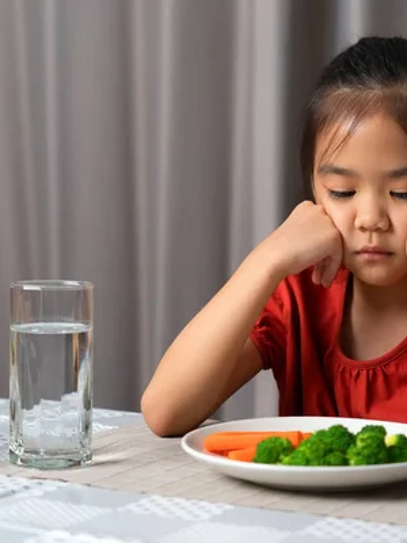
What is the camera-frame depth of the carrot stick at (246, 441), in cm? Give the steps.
Edges: (203, 442), (299, 442)
Real span parallel to the image plane ≈ 7.8 cm
Span in the image = 299 - 203 = 96 px
Focal length ≈ 1760 px
Depth = focal length × real span / span in the image = 1760 × 7.8 / 96 = 143.0 cm
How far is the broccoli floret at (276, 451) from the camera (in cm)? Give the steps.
Edges: (255, 450), (294, 450)
Real span parallel to the image plane ≈ 3.0 cm
Span in the image = 294 - 255 = 39 px
Depth = focal length × real span / span in the image = 1760 × 3.0 / 39 = 135.4 cm
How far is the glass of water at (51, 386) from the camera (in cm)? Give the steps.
Edges: (49, 279), (49, 469)
Real span parallel to the image plane ≈ 15.0 cm
Span in the image = 469 - 279 = 190 px
Depth = focal length × real span / span in the image = 1760 × 15.0 / 190 = 138.9 cm
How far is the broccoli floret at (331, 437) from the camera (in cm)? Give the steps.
Edges: (302, 444), (355, 440)
Real span parallel to the image plane ≈ 4.0 cm
Span in the image = √((355 - 302)² + (444 - 440)²) = 53 px
Depth = focal length × real span / span in the image = 1760 × 4.0 / 53 = 132.8 cm
